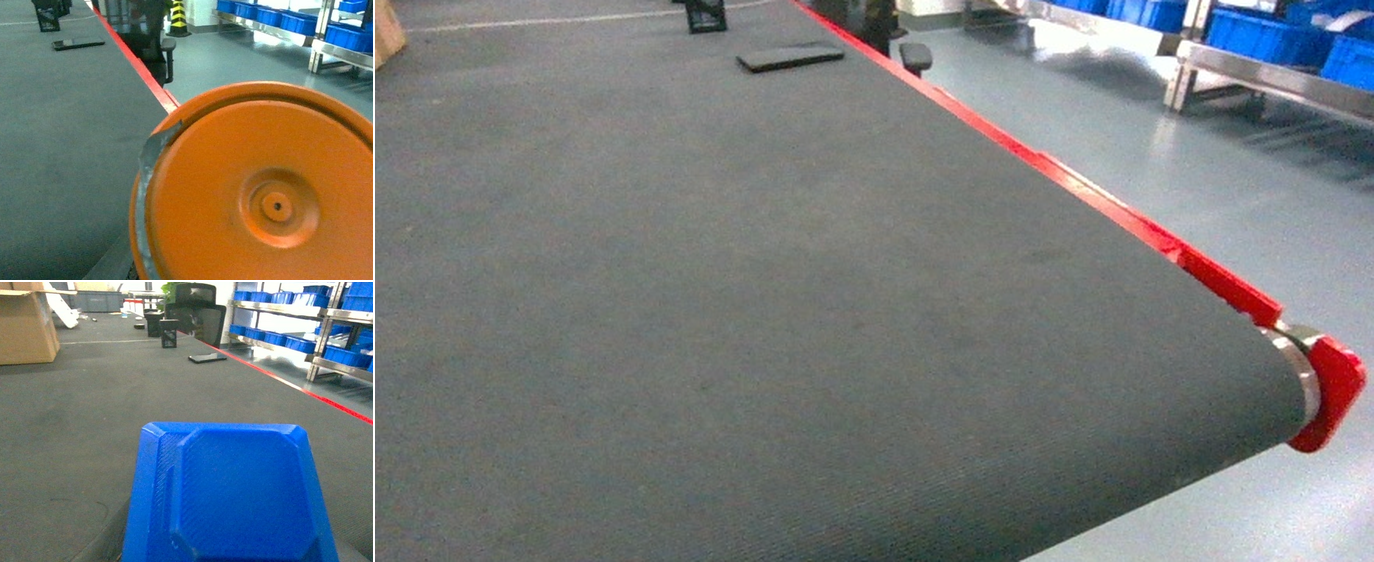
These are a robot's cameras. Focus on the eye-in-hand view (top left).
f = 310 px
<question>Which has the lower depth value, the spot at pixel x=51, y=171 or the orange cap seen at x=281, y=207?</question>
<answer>orange cap seen at x=281, y=207</answer>
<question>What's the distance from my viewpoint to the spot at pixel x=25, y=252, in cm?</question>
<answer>36.2</answer>
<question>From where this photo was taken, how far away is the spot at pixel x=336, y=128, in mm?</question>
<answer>65</answer>
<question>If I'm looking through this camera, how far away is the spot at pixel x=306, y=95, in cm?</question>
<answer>6.5</answer>
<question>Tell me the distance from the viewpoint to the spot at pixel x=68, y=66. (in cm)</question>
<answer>89.1</answer>
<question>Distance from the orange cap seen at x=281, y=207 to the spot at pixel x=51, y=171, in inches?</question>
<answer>18.2</answer>
